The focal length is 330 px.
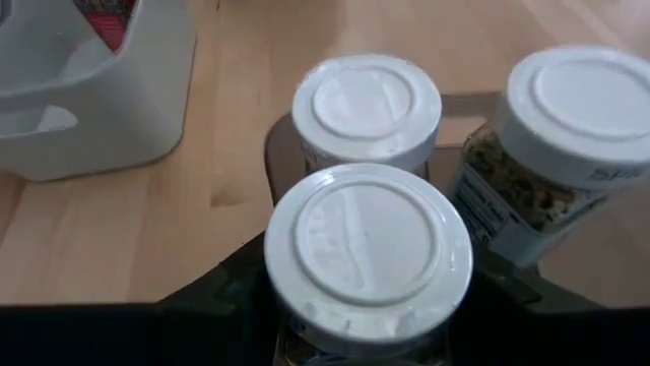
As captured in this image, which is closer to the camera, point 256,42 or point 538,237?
point 538,237

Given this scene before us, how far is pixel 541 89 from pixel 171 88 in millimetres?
236

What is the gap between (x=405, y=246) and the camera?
0.227 feet

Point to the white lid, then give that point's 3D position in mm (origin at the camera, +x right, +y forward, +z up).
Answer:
[369, 244], at (9, 70, -13)

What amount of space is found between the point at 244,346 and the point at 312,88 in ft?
0.254

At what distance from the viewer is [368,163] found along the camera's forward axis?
0.084m

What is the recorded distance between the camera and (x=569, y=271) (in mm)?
176

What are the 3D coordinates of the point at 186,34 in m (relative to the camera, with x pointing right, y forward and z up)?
(-0.127, 0.302, 0.136)

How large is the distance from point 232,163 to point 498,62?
22.7cm

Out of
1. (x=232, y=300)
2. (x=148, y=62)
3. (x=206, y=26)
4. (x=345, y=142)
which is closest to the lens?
(x=232, y=300)

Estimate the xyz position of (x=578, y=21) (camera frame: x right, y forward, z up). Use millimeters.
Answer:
(220, 285, 140)

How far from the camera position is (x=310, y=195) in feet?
0.260

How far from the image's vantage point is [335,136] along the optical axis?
9.6cm

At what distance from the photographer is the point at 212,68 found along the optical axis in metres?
0.308

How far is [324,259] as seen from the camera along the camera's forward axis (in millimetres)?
68

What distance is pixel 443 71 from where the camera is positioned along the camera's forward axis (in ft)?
0.887

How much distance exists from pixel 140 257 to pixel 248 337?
0.178 metres

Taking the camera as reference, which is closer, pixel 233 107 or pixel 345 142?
pixel 345 142
